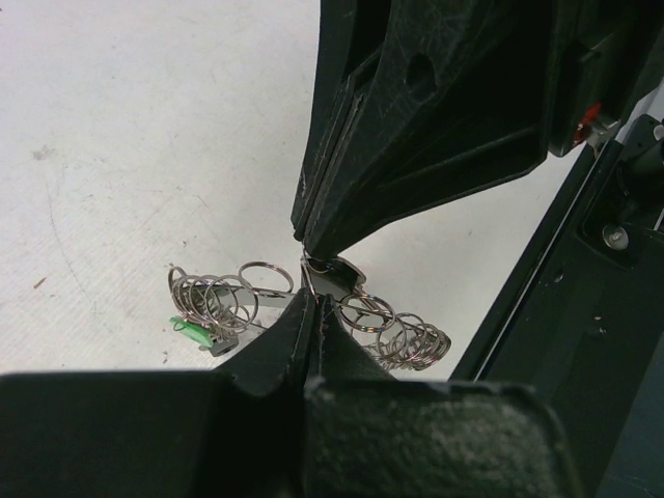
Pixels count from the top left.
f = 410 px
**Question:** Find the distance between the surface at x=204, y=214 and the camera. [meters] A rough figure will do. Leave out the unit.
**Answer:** 0.39

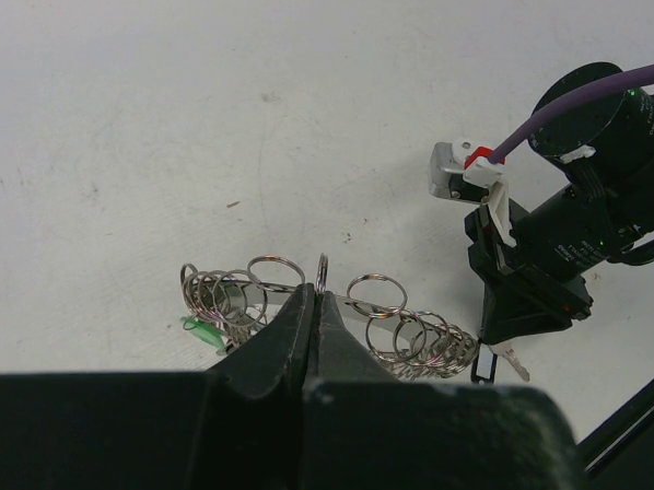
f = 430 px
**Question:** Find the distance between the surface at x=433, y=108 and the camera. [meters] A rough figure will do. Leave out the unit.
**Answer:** 0.48

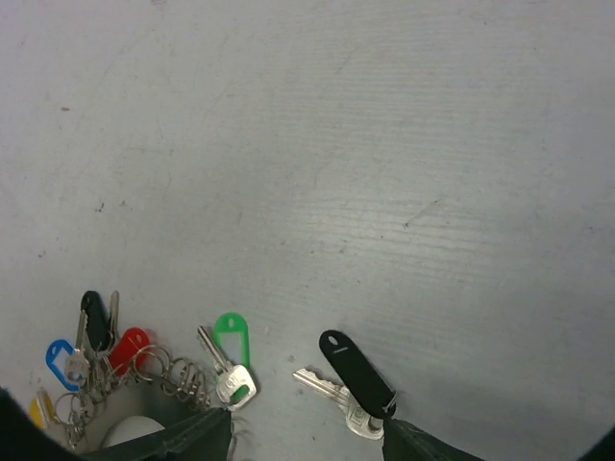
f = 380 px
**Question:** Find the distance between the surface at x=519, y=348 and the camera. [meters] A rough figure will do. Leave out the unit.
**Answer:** 0.15

